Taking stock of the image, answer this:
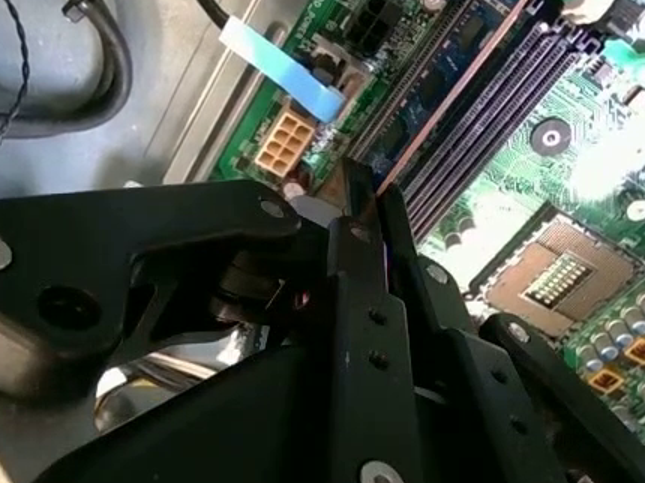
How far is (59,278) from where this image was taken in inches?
2.82

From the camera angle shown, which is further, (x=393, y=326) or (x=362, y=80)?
(x=362, y=80)

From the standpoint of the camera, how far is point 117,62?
17.2cm

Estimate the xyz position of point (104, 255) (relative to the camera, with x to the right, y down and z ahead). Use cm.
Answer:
(-2.9, 0.2, 7.9)

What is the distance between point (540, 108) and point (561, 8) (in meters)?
0.032

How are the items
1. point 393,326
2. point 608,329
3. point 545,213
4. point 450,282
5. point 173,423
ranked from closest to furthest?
point 173,423 < point 393,326 < point 450,282 < point 545,213 < point 608,329

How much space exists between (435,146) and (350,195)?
0.045 meters

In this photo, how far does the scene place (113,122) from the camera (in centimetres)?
19.3

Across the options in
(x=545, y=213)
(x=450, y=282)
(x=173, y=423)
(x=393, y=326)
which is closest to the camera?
(x=173, y=423)

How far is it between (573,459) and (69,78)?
0.174 m

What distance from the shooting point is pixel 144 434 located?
65 mm

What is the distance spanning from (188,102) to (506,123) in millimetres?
98

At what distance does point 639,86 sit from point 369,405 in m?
0.138

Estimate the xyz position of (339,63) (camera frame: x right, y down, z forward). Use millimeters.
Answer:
(5, -48, 158)

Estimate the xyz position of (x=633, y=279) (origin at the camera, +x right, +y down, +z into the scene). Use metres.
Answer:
(0.105, 0.013, 0.198)

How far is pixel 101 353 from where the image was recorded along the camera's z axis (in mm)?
67

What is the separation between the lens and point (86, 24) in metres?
0.177

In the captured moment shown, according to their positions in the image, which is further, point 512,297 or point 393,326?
point 512,297

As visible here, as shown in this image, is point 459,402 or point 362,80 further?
point 362,80

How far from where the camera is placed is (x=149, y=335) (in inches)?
3.82

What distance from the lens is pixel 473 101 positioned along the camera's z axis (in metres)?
0.162

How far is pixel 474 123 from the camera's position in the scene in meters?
0.165

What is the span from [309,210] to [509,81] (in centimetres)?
7.1
